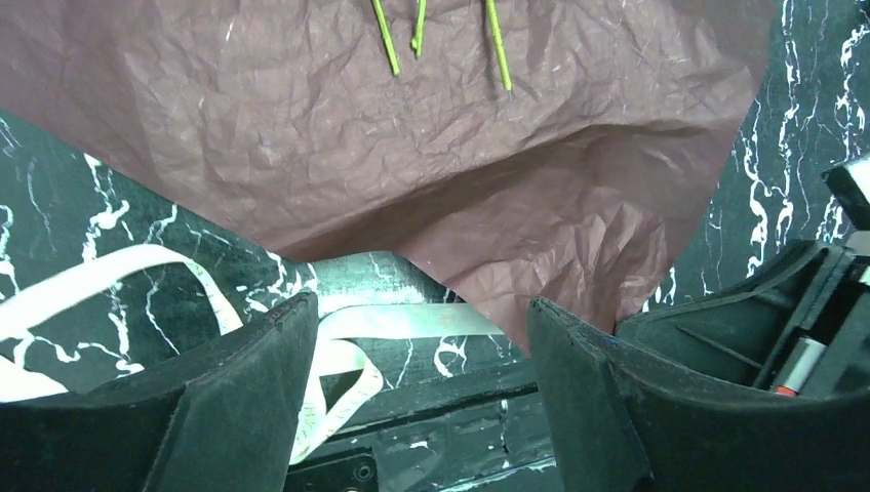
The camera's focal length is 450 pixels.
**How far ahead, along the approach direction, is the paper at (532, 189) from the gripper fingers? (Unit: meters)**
0.169 meters

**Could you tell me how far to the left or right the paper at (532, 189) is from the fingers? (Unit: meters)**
right 0.083 meters

